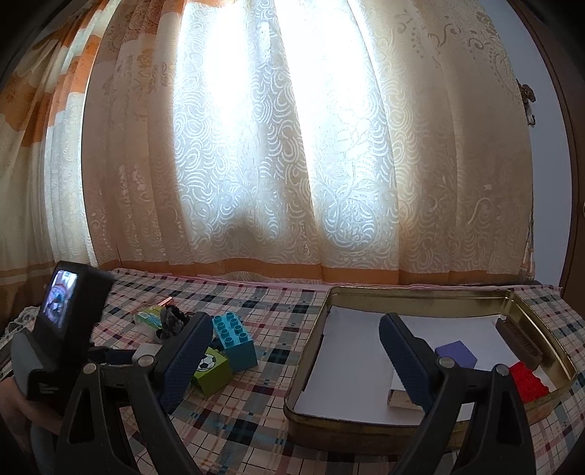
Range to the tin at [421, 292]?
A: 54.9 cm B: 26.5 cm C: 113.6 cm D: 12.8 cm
B
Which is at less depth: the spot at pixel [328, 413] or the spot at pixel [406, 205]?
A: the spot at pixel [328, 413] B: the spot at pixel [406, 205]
A
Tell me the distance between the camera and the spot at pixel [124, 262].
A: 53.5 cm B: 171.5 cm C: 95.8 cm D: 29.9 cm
A
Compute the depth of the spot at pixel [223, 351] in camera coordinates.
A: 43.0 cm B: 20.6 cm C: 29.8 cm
B
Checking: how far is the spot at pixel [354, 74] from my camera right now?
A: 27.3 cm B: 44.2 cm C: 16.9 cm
A
